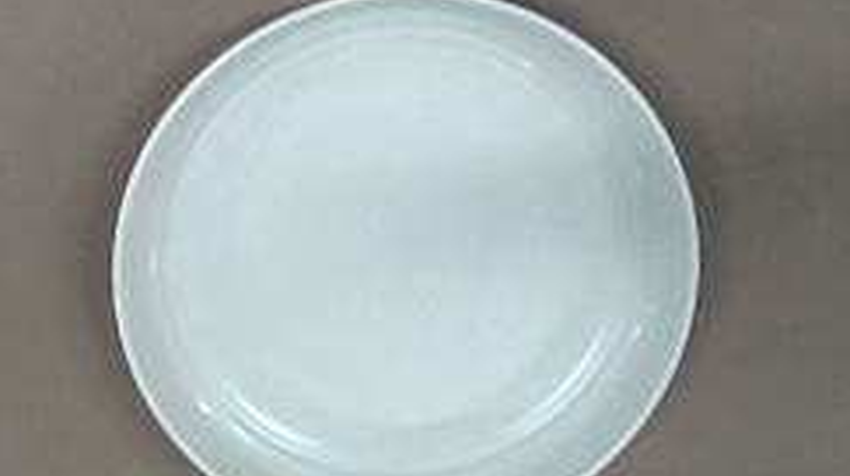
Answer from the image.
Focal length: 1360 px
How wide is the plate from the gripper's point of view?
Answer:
About 7.8 inches
